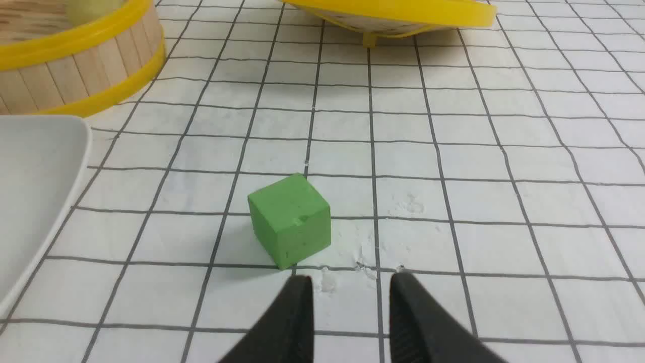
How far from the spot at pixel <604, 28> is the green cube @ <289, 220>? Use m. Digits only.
0.459

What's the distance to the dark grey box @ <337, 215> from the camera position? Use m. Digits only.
dark grey box not visible

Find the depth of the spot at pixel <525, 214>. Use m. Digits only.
0.302

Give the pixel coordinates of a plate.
<35, 191>

